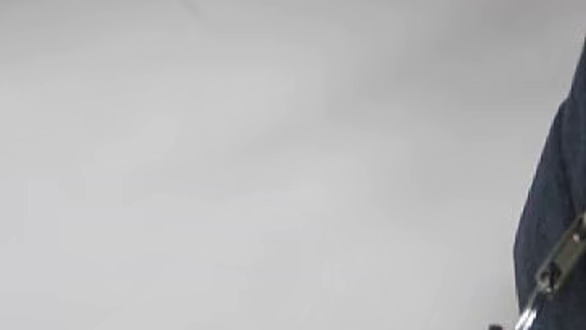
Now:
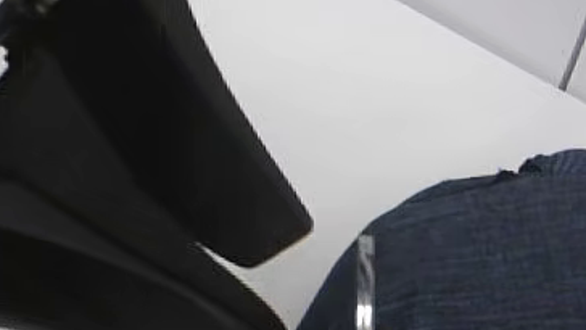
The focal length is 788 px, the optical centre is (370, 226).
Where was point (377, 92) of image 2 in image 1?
out of view
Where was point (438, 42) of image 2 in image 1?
out of view
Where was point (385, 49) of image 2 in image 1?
out of view
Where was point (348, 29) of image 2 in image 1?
out of view
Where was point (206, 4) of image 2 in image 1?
out of view
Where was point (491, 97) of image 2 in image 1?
out of view
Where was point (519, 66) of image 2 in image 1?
out of view
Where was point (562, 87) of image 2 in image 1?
out of view
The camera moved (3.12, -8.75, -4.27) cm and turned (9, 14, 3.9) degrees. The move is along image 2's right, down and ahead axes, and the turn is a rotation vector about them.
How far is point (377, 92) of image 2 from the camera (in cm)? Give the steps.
In image 1: out of view, so can't triangulate
Depth ≈ 56.0 cm
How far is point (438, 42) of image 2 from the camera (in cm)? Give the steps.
In image 1: out of view, so can't triangulate
Depth ≈ 61.9 cm
